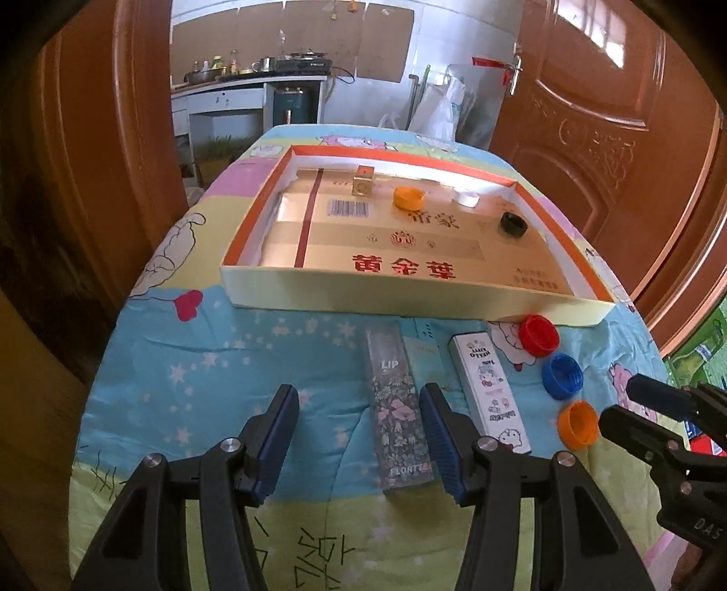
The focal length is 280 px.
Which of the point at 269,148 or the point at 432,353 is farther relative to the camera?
the point at 269,148

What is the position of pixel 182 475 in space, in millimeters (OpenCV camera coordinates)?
(-55, 48, 62)

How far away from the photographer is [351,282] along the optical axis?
14.5 centimetres

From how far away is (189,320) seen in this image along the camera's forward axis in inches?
5.79

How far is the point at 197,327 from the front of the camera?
145 mm

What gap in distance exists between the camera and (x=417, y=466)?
100 mm

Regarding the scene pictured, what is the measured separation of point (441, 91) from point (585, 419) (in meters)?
1.604

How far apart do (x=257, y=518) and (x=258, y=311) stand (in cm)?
11.4

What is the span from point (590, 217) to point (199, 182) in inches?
81.23

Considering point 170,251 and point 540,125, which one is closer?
point 170,251

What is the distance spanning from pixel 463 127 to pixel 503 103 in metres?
0.657

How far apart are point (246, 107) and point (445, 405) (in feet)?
5.851

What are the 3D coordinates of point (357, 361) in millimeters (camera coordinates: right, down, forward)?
(-2, 23, 147)

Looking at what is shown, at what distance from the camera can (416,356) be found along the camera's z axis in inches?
5.62

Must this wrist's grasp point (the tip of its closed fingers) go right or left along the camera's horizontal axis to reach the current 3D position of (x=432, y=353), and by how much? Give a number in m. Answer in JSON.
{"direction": "right", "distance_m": 0.039}

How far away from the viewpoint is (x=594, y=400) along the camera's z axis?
14.3 centimetres

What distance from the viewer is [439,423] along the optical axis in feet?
0.298

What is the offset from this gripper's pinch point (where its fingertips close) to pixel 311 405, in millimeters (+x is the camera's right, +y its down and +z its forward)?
(-24, 7, -2)

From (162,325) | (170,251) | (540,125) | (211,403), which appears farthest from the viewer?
(540,125)

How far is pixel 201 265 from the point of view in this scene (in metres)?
0.176

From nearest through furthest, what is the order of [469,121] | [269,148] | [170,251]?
1. [170,251]
2. [269,148]
3. [469,121]

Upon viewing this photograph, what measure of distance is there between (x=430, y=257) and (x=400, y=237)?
0.030 meters

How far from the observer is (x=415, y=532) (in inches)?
3.73

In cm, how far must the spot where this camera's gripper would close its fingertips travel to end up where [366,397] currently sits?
0.7

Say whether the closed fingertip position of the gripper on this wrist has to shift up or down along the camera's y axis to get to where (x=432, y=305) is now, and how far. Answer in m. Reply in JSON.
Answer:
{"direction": "up", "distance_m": 0.042}

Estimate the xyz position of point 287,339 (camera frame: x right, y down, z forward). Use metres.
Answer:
(-0.040, 0.012, 0.150)

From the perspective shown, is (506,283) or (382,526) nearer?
(382,526)
